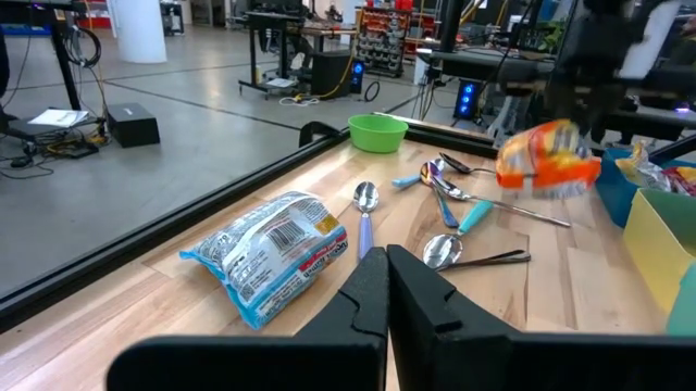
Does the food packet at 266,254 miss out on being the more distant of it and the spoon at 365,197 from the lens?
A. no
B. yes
B.
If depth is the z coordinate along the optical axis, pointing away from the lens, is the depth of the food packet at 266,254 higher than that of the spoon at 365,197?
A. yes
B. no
B.
